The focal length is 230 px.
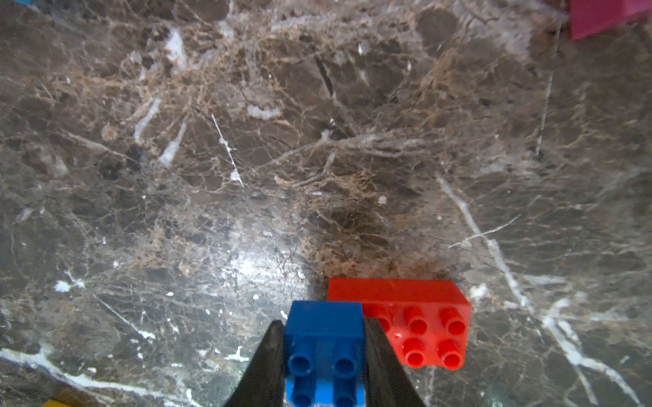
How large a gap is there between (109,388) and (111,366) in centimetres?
1.8

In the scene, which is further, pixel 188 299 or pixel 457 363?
pixel 188 299

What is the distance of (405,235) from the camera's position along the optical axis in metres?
0.115

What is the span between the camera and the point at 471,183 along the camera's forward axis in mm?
107

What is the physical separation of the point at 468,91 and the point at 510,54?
2.0cm

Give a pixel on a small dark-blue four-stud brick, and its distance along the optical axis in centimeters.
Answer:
(325, 348), 8.4 centimeters

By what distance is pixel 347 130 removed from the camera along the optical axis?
10.6cm

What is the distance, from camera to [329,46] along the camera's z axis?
0.325 feet

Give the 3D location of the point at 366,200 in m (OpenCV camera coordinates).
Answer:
(0.021, -0.001, 0.113)

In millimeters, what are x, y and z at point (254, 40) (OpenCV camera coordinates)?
(-31, -67, 101)

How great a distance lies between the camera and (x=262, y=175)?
0.373ft

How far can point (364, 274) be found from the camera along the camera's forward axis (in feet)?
0.399

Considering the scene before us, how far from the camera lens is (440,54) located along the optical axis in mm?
97

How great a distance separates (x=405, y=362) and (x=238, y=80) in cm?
14.1

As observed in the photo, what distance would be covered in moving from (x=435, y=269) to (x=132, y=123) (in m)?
0.167

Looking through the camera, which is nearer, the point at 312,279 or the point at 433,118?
the point at 433,118

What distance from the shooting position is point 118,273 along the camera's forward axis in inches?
5.21
